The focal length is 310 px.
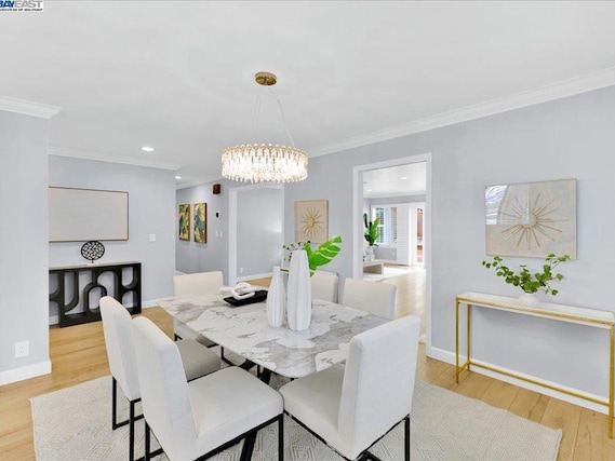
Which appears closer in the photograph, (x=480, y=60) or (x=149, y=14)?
(x=149, y=14)

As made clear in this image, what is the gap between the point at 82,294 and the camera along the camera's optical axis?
4.38m

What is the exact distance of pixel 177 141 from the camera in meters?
3.78

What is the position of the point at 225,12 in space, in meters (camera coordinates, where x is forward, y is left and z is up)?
(1.49, 0.39, 1.05)

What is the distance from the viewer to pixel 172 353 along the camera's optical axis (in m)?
1.18

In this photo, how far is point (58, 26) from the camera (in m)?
1.63

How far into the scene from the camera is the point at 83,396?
2.41m

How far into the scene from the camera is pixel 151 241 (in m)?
5.02

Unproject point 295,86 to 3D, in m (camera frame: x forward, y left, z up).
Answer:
(2.24, 0.08, 1.05)

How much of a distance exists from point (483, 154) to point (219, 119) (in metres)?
2.42

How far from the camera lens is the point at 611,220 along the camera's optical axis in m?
2.01

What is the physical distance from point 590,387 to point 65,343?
4897 mm

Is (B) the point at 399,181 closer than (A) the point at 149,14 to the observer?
No

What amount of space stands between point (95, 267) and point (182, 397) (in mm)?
3914

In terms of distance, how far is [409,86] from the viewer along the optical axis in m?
2.23

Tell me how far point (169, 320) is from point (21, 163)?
243cm

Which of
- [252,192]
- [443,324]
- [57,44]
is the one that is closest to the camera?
[57,44]

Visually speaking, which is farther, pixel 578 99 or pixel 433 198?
pixel 433 198

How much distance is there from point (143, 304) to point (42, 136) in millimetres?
2912

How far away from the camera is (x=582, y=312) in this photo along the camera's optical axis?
6.65 feet

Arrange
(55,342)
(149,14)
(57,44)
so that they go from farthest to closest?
1. (55,342)
2. (57,44)
3. (149,14)

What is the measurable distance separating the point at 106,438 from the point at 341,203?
3.00 metres

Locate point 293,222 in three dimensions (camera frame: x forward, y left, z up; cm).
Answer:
(449, 19, 11)
